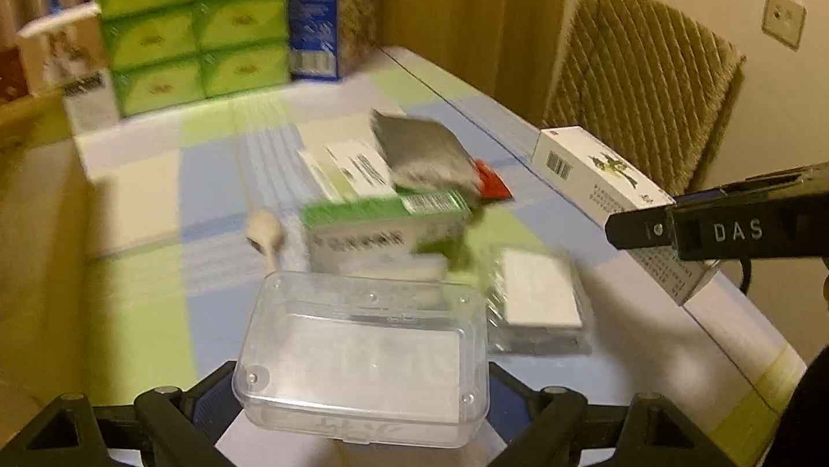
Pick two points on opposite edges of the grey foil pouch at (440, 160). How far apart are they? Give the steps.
True size ≈ 8.7 cm
Edges: (379, 148), (477, 168)
Size in the image = √((477 - 379)² + (168 - 148)²) = 100 px
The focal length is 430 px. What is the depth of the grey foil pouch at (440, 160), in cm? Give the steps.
Depth = focal length · true size / size in the image = 430 · 8.7 / 100 = 37.4 cm
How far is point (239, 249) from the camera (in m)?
0.346
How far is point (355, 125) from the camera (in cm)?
51.3
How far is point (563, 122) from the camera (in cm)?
91.1
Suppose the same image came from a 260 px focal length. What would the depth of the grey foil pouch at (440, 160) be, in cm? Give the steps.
Depth = focal length · true size / size in the image = 260 · 8.7 / 100 = 22.6 cm
